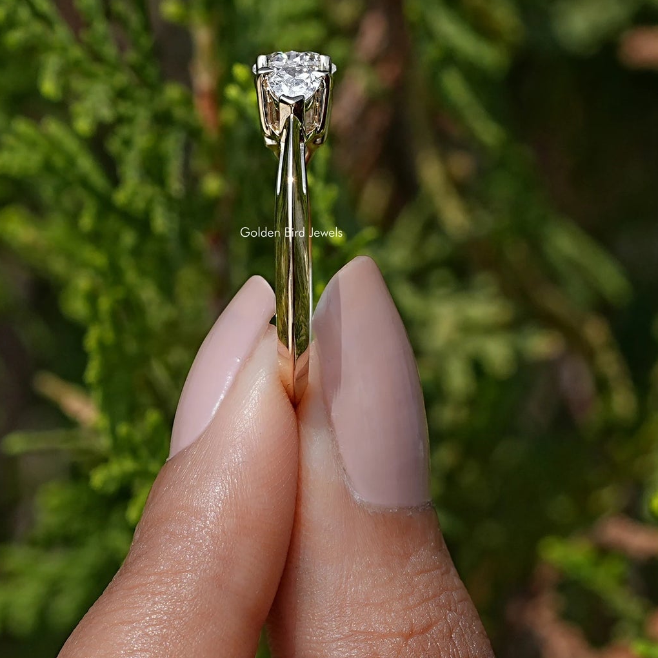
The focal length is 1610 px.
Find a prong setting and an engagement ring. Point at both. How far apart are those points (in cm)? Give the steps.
Prong setting: pixel (293, 94), depth ≈ 11.0 cm
Engagement ring: pixel (295, 148), depth ≈ 11.0 cm
Offset in the image plane ≈ 0.4 cm
Depth offset = 11.0 - 11.0 = 0.0 cm
Distance = sqrt(offset in the image plane^2 + depth offset^2) = sqrt(0.4^2 + 0.0^2) = 0.4 cm
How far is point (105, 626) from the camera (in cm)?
10.7
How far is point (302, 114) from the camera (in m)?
0.110
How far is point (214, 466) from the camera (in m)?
0.110
